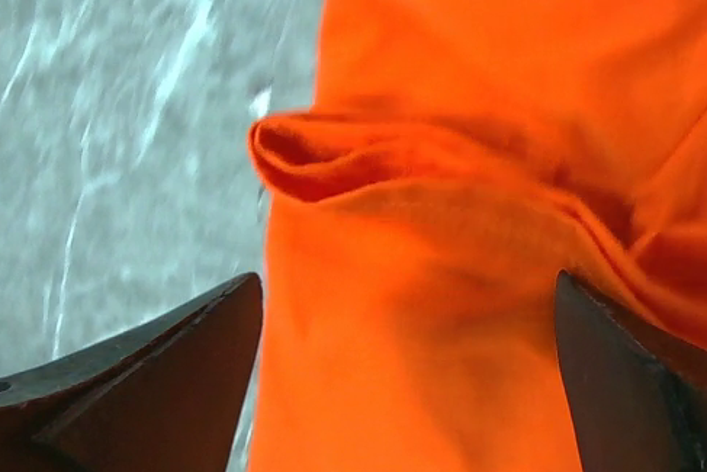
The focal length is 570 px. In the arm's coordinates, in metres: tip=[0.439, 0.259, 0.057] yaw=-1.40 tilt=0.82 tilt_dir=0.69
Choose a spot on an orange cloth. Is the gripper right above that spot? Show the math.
Orange cloth: pixel (606, 76)
Where the gripper would land: (442, 268)
Gap right in the image ≈ 0.047 m
Gap up in the image ≈ 0.053 m
Image right, in the arm's axes = (cos(yaw), sin(yaw)) = (cos(-1.40), sin(-1.40)) = (0.170, -0.985)
Image up, in the arm's axes = (-sin(yaw), cos(yaw)) = (0.985, 0.170)
Move = gap right × image right + gap up × image up = 0.047 × (0.170, -0.985) + 0.053 × (0.985, 0.170) = (0.060, -0.037) m
Goal = tip + move = (0.439, 0.259) + (0.060, -0.037) = (0.499, 0.222) m
Distance to move = √(0.060² + (-0.037)²) = 0.070 m
Lined up (within 0.02 m)? 0.070 ≥ 0.02, so no
